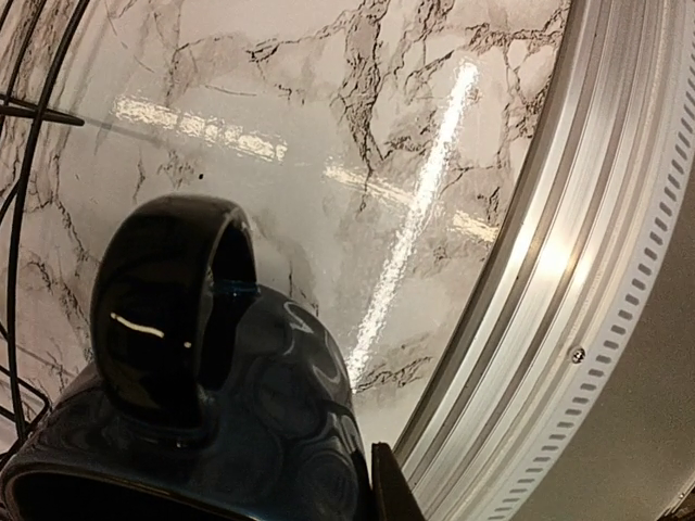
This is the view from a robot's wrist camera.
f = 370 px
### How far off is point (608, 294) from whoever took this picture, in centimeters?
I'd say 18.5cm.

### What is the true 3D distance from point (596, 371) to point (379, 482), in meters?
The distance is about 0.205m.

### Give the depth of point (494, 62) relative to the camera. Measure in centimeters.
It's about 14.3cm away.

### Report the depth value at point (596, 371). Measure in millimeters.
Roughly 201mm.

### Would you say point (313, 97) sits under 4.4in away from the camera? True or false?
False

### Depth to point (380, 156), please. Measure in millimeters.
Its depth is about 149mm.

